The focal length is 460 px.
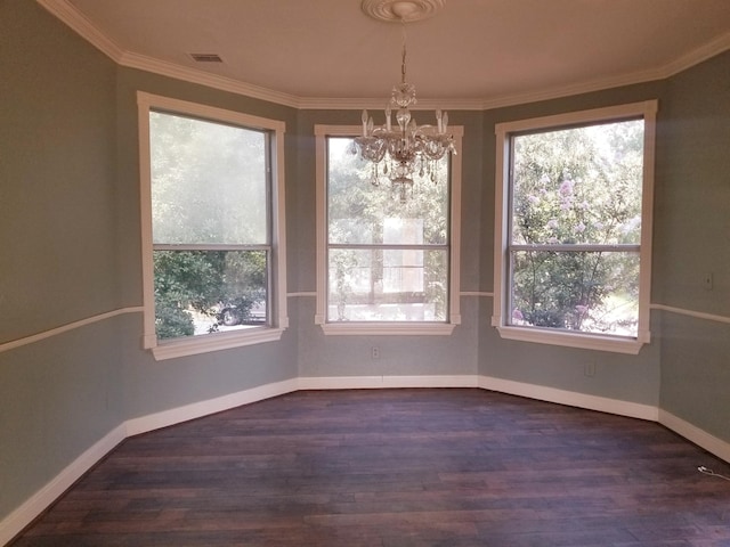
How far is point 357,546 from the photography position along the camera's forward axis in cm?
215

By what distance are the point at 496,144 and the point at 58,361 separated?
12.4ft

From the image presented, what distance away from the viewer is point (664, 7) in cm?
254

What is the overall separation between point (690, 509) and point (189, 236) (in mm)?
3697

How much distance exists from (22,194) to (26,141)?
10.8 inches

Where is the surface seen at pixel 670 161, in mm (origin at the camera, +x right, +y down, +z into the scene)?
(2296, -845, 3479)

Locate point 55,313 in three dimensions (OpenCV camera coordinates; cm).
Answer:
(-170, 22, 253)

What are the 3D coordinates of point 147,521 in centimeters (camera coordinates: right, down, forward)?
(-110, 126, 235)

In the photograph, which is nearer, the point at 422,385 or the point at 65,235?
the point at 65,235

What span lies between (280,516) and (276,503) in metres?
0.13

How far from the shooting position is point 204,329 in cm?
386

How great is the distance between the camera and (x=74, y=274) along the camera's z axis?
2.73 metres

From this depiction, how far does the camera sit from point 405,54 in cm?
317

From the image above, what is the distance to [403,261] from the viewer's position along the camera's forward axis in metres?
4.45

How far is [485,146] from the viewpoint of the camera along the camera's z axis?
434 centimetres

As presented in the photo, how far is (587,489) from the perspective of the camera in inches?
104

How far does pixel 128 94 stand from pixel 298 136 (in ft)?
4.75

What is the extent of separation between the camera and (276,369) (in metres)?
4.26

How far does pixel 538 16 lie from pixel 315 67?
5.22ft

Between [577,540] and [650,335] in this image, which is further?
[650,335]

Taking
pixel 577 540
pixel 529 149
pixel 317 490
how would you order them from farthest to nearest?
pixel 529 149
pixel 317 490
pixel 577 540

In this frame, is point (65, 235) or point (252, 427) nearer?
point (65, 235)

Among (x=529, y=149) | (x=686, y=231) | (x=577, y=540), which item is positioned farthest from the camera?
(x=529, y=149)
